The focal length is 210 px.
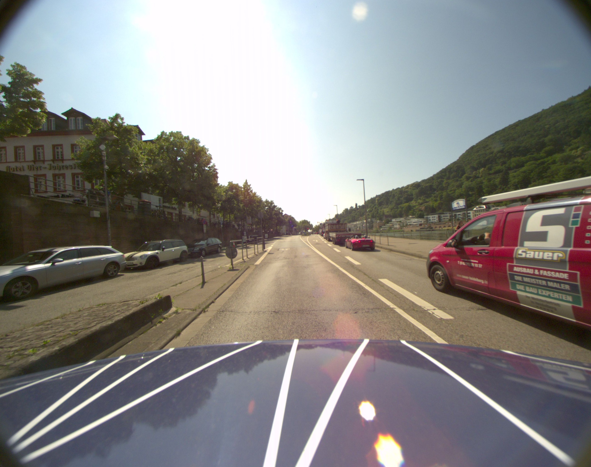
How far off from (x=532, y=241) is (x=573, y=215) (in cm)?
53

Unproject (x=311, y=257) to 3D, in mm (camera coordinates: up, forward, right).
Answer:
(-1391, 13599, 977)

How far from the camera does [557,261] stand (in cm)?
264

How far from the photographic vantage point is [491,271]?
353 centimetres

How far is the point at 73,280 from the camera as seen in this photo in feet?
24.4

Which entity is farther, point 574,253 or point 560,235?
point 560,235

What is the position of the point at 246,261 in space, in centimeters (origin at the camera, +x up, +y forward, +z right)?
(-161, 1276, -309)

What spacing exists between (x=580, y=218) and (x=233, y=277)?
8341 mm

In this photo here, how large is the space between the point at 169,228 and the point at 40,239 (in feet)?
25.6

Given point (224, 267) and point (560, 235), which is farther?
point (224, 267)

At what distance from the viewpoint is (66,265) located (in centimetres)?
733

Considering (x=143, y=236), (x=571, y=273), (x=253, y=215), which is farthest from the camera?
(x=253, y=215)

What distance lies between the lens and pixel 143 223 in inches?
555

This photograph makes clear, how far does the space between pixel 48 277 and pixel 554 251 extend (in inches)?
478

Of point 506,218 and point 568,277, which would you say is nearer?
point 568,277

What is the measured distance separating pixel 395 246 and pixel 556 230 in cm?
1464

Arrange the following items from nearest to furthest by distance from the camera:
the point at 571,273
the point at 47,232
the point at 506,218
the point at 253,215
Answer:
the point at 571,273, the point at 506,218, the point at 47,232, the point at 253,215

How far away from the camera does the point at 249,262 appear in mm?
12478

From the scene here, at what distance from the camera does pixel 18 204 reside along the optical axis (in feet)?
27.0

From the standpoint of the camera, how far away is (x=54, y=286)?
6914 millimetres

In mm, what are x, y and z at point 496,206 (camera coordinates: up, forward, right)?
(531, 3771, 3628)

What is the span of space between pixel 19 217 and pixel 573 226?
1554cm

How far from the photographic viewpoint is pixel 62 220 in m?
9.60
